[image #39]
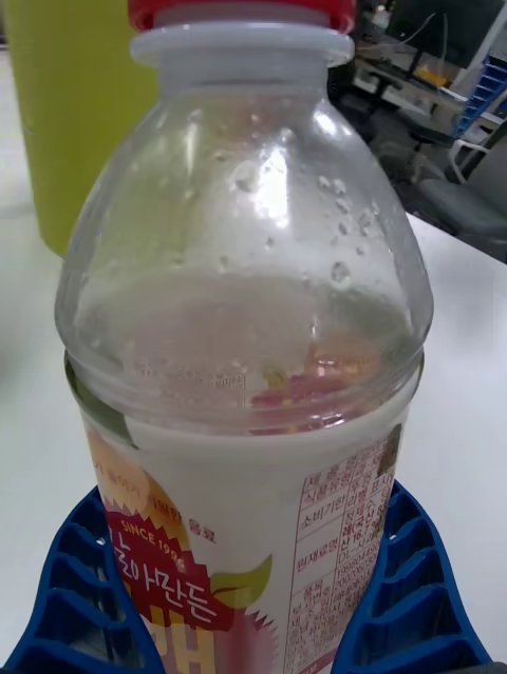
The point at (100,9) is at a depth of 246 mm.
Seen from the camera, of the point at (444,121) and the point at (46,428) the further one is the point at (444,121).
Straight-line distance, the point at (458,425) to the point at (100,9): 438 mm.
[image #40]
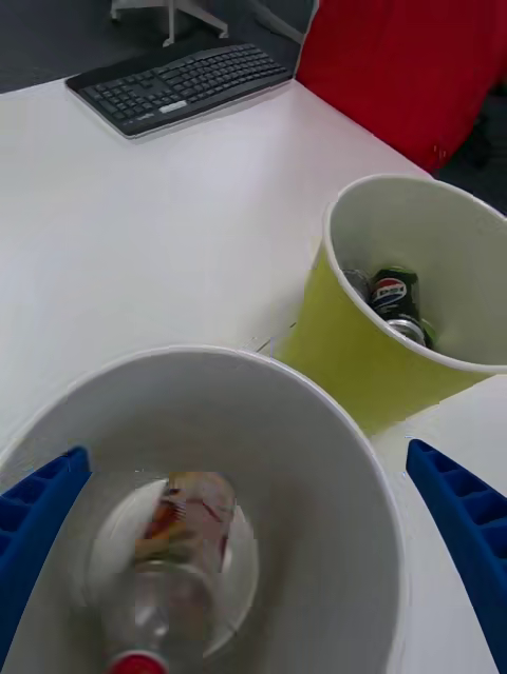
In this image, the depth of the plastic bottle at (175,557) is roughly 342 mm.
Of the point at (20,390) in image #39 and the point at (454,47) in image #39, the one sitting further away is the point at (454,47) in image #39.
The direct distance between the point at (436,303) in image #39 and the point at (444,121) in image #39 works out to 3535 mm.
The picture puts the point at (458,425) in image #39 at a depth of 407 mm.
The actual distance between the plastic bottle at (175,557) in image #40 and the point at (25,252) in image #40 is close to 405 mm.
